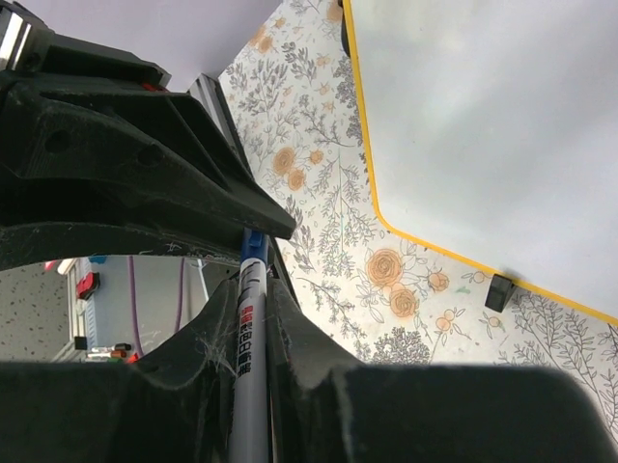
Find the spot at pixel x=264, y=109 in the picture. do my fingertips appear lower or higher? lower
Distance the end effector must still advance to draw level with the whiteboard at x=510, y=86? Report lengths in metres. about 0.139 m
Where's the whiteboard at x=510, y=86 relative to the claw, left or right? right
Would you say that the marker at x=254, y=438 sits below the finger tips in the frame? yes
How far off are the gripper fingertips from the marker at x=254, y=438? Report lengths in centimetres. about 6.7 cm
